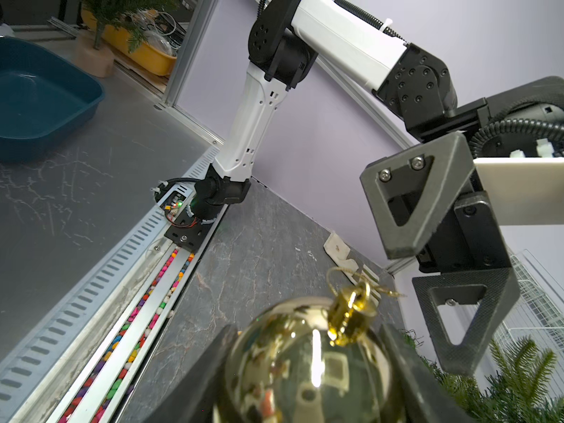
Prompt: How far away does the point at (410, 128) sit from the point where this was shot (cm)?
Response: Looks like 20.1 cm.

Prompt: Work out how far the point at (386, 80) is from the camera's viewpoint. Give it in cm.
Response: Estimated at 22.4 cm.

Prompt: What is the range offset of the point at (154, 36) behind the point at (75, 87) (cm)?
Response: I'd say 17.1 cm.

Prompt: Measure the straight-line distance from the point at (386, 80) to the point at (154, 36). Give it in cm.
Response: About 76.9 cm, straight-line.

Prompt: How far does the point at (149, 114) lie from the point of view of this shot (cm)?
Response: About 67.7 cm from the camera.

